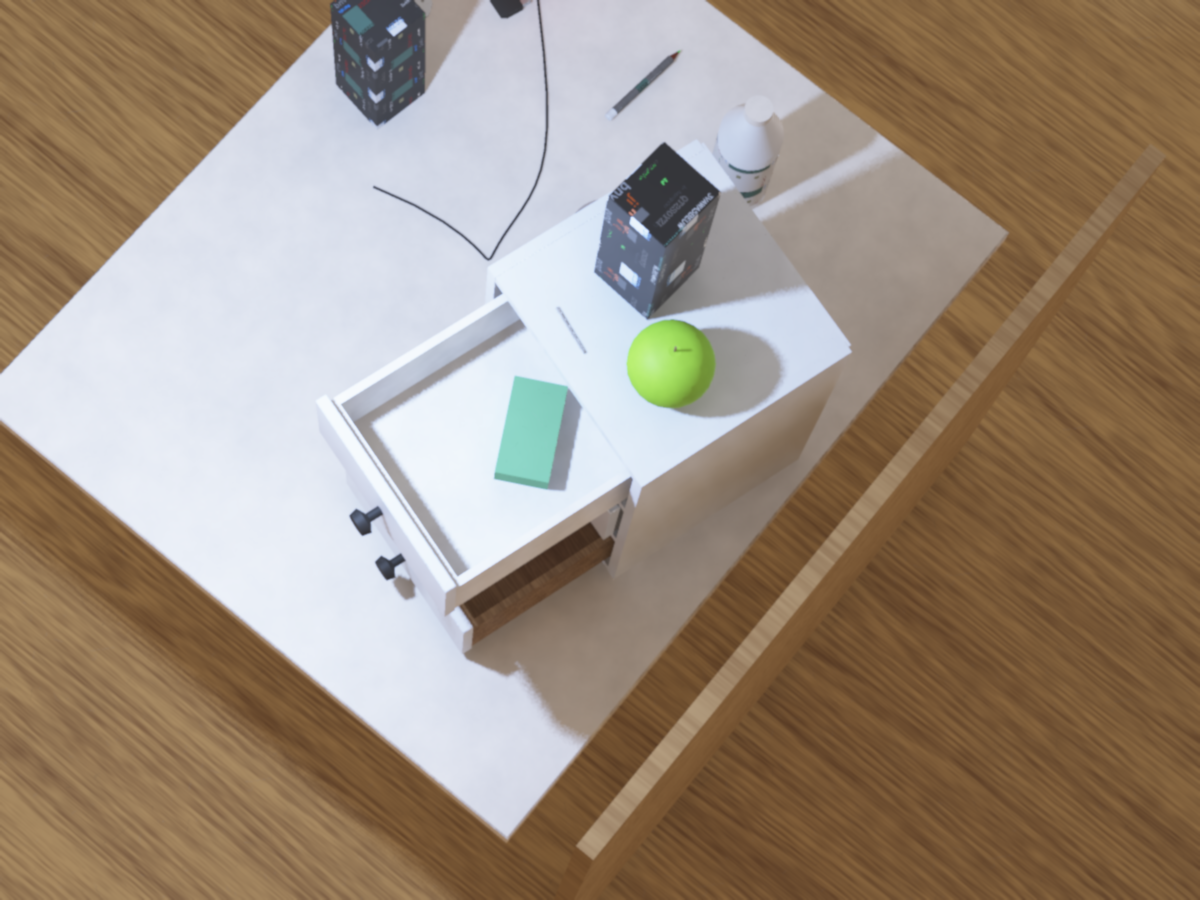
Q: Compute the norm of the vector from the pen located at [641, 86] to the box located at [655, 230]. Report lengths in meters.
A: 0.68 metres
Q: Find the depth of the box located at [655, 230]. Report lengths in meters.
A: 2.35 metres
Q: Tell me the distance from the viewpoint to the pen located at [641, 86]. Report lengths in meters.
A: 2.99 metres
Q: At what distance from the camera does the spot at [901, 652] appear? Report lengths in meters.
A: 3.53 metres
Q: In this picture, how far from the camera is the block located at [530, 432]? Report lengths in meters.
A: 2.59 metres
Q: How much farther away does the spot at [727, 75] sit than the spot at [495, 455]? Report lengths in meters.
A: 0.41 metres
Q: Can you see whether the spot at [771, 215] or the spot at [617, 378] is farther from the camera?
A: the spot at [771, 215]
